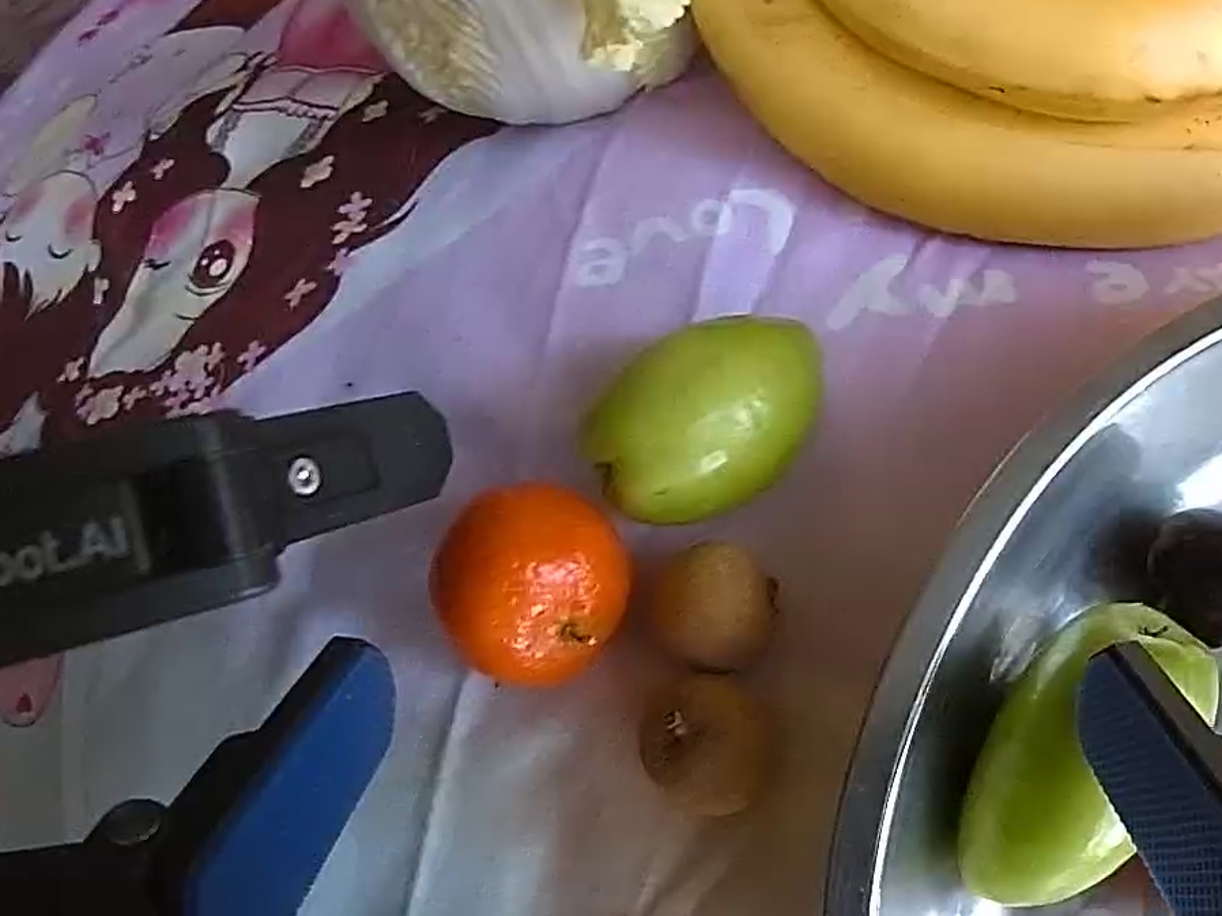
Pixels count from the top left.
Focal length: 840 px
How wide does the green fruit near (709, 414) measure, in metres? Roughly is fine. 0.05 metres
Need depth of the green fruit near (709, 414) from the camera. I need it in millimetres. 153 millimetres
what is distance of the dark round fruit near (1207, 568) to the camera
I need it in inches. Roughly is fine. 5 inches
